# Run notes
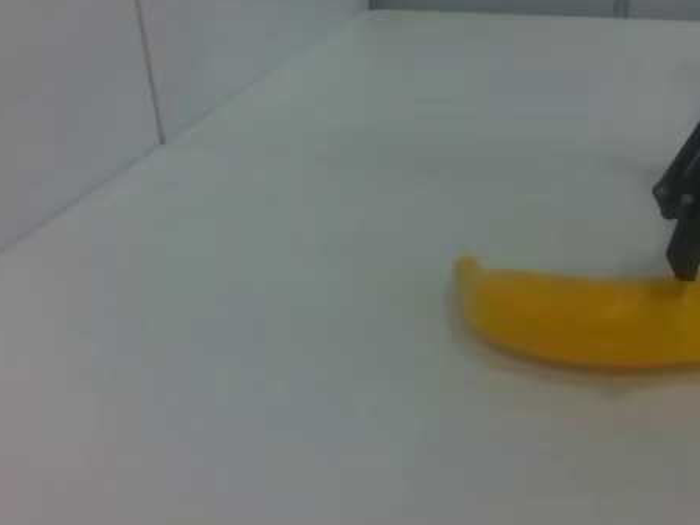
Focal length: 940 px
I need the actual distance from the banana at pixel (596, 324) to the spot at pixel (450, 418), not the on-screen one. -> 7.8 centimetres
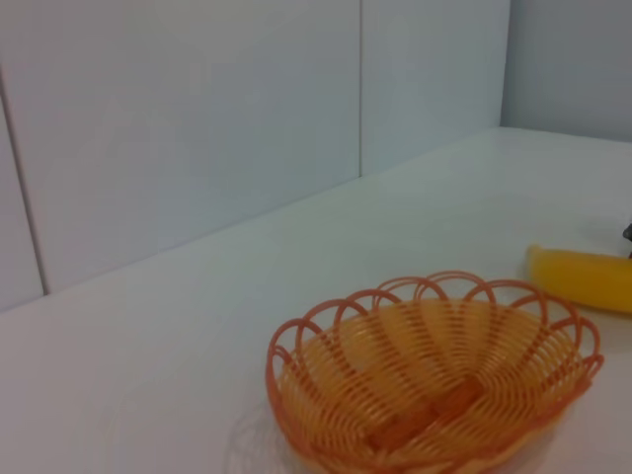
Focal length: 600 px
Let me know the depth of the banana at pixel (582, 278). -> 41.1 centimetres
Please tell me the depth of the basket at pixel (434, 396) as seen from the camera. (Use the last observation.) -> 31.6 centimetres
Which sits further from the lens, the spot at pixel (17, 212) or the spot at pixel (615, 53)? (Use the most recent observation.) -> the spot at pixel (615, 53)
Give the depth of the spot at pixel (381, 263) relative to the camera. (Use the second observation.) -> 48.6 centimetres
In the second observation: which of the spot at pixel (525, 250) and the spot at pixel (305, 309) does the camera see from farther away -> the spot at pixel (525, 250)
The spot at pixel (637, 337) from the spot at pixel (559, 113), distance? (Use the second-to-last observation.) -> 28.8 centimetres
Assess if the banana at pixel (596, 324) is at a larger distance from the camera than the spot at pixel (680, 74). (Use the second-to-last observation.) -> no
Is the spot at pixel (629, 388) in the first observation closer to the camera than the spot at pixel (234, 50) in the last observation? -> yes
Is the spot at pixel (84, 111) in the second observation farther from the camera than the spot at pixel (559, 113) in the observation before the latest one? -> no
